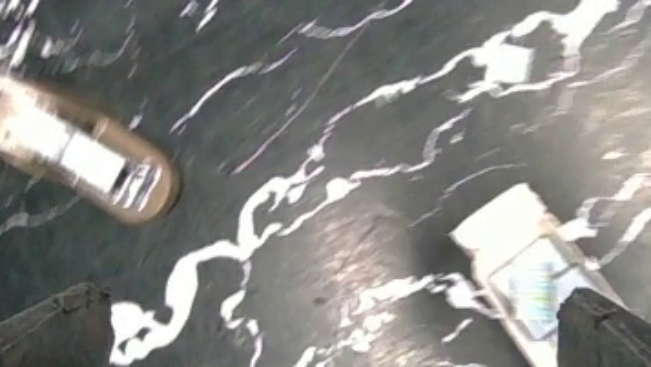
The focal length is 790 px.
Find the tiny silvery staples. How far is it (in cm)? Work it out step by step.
Position in the image: (522, 280)
Edges: (500, 319), (584, 255)
Size in the image = √((584 - 500)² + (319 - 255)²) = 106 px
Actual size ≈ 3.4 cm
Depth = focal length · actual size / size in the image = 790 · 3.4 / 106 = 25.3 cm
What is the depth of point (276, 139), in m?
0.284
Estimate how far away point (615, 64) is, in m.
0.256
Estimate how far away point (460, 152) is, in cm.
26.8
